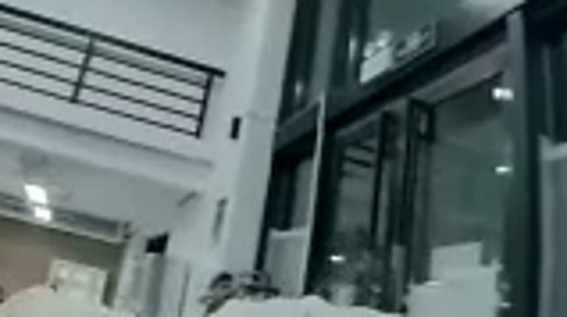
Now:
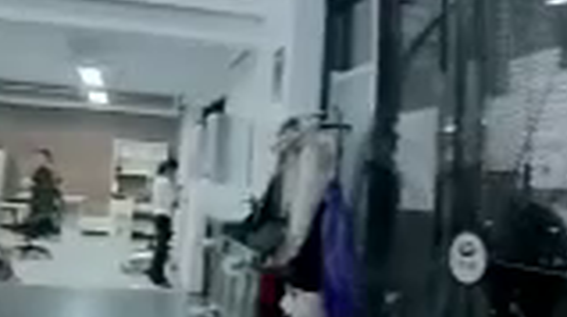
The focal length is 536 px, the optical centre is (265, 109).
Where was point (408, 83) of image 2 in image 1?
[338, 255]
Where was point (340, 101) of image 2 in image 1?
[274, 261]
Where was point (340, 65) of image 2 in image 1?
[279, 224]
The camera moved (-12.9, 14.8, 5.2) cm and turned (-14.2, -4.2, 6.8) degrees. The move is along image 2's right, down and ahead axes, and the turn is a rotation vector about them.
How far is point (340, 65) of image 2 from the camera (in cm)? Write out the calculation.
In image 1: (279, 224)
Lens distortion: small
Corrected for the turn = (279, 224) rotated by (14.2, 4.2, -6.8) degrees = (323, 85)
Parallax in y = 85 - 65 = 20 px
Pixels from centre = 85 - 109 = -24 px
Depth = (focal length * move down - pixels from centre * move ahead) / parallax = (536 * 14.8 - (-24) * 5.2) / 20 = (7932.8 - (-124.8)) / 20 = 8057.6 / 20 = 402.9 cm
